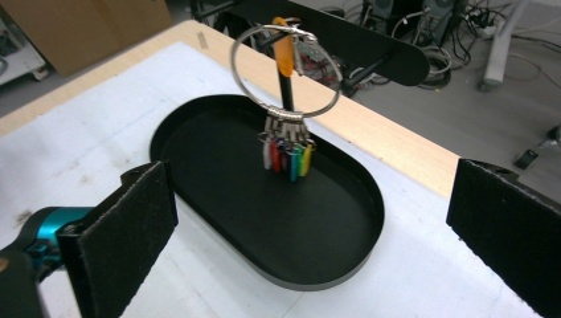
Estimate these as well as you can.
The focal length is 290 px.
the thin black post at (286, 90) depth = 28 cm
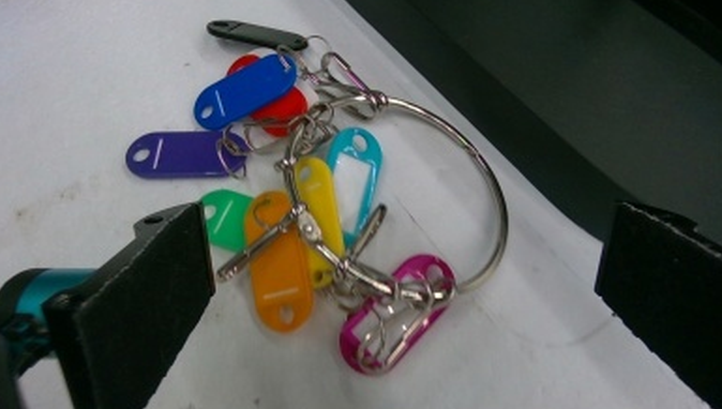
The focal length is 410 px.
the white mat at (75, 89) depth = 18 cm
